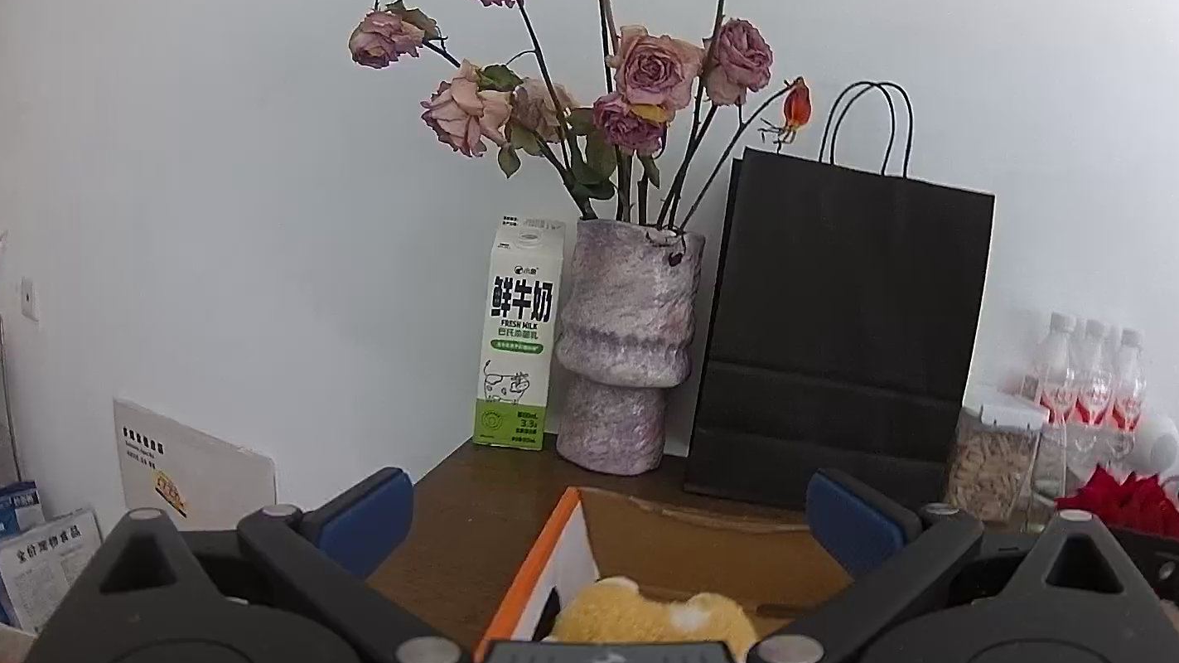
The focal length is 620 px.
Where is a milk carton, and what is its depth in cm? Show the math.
Location: (513, 365)
Edges: (506, 446), (532, 219)
Apparent size = √((532 - 506)² + (446 - 219)²) = 228 px
Real size ≈ 23.6 cm
Depth = focal length × real size / apparent size = 620 × 23.6 / 228 = 64.2 cm
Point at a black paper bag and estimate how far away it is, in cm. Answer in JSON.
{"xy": [848, 276], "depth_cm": 54.5}
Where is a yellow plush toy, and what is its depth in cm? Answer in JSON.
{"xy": [609, 612], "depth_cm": 27.2}
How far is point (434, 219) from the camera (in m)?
0.716
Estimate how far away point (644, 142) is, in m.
0.488
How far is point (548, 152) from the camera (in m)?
0.545
